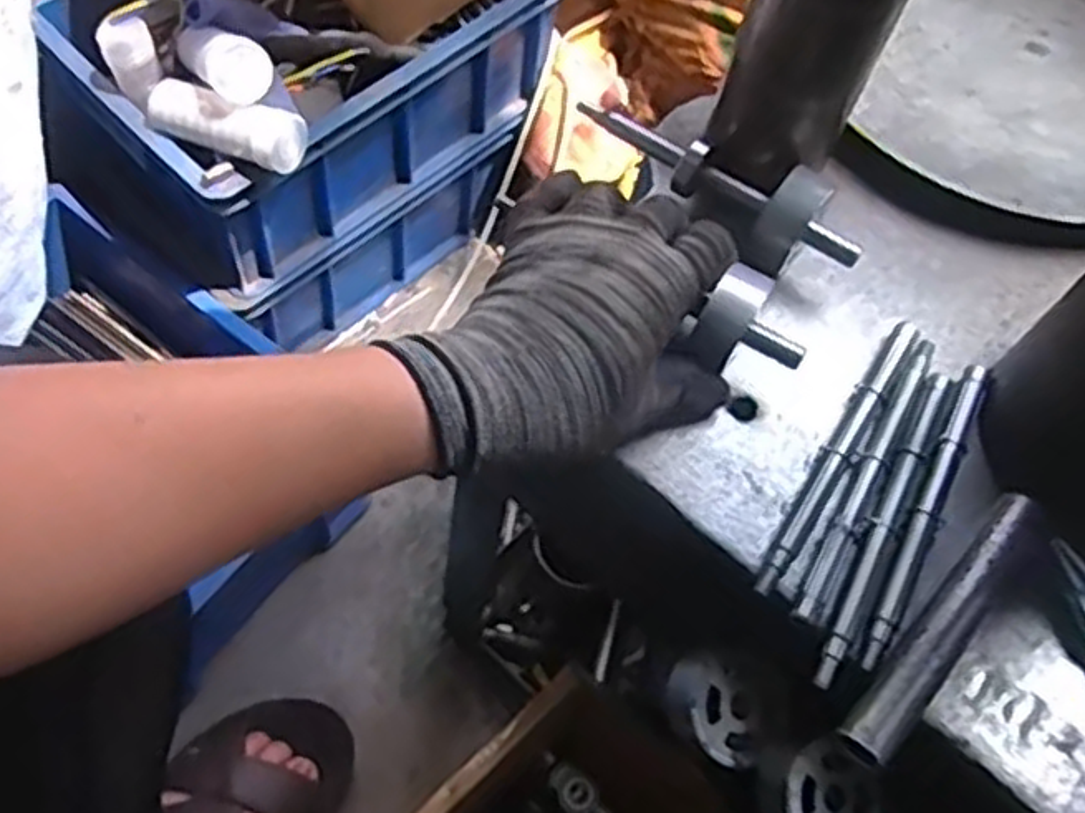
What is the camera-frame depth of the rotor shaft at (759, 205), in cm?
51.5
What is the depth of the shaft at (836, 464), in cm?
46.0
